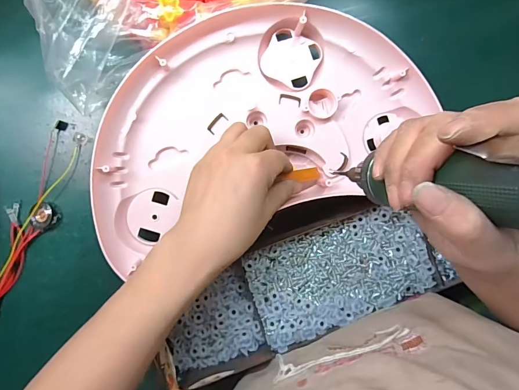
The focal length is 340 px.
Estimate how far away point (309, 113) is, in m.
0.323
